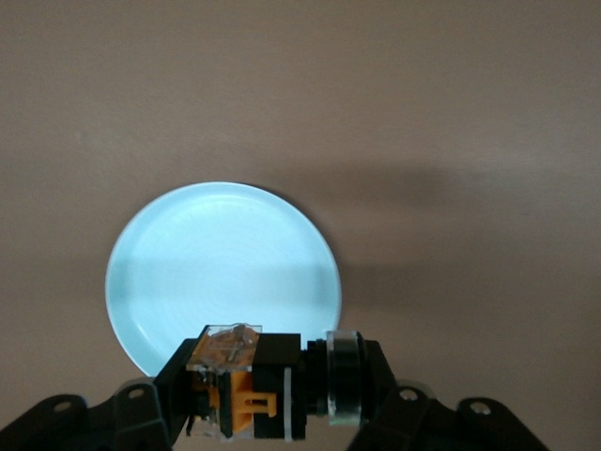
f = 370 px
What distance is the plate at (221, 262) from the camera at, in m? around 0.297 m
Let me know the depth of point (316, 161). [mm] around 293 mm
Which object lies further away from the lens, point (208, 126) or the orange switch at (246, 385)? point (208, 126)
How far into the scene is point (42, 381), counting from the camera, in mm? around 318 mm
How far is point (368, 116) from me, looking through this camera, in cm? around 28.8 cm
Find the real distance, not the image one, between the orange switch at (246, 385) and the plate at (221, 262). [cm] around 17.9 cm
